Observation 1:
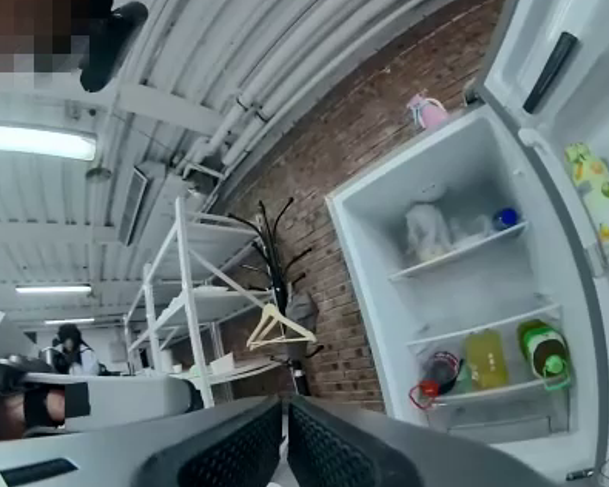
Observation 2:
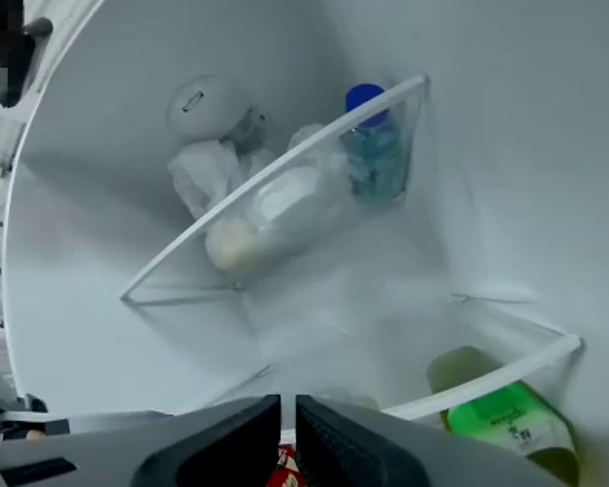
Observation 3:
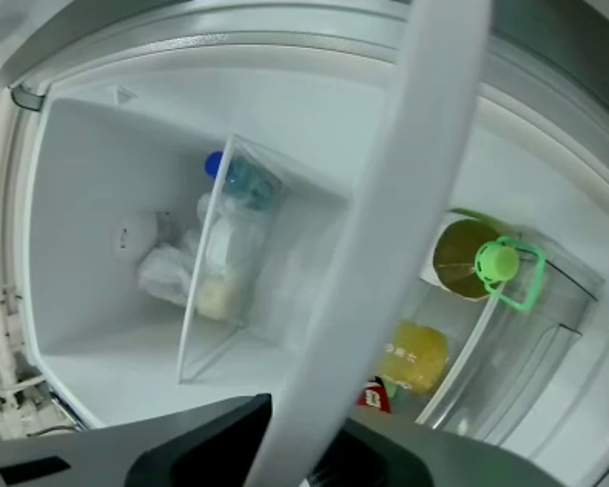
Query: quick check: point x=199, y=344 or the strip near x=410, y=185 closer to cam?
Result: the strip near x=410, y=185
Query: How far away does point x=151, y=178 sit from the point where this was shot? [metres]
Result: 0.41 m
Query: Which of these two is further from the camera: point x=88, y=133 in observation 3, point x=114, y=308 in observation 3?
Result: point x=114, y=308 in observation 3
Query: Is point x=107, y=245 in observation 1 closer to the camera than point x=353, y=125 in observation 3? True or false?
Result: false
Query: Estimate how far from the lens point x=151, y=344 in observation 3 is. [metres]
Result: 0.40 m
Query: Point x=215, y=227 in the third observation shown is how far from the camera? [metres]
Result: 0.37 m
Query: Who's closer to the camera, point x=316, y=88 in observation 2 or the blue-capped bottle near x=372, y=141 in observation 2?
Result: the blue-capped bottle near x=372, y=141 in observation 2
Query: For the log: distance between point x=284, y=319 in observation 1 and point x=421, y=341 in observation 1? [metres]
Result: 0.49 m
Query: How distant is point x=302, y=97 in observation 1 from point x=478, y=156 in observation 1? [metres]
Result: 1.33 m
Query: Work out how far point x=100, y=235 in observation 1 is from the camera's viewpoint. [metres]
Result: 2.47 m
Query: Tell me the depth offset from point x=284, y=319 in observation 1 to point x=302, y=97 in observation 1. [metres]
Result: 0.67 m
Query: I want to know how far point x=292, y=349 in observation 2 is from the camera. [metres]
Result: 0.45 m
